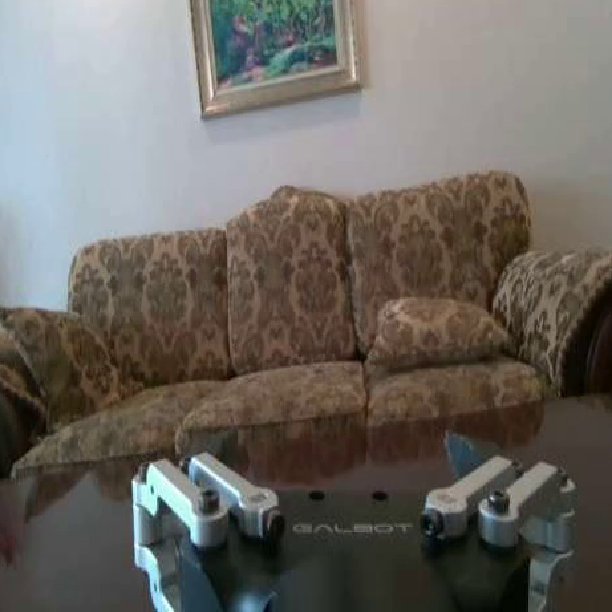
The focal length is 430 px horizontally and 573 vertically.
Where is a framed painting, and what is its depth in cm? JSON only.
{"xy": [275, 35], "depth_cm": 207.4}
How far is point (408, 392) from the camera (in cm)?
122.3
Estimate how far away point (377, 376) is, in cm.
139.6
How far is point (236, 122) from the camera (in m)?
2.132
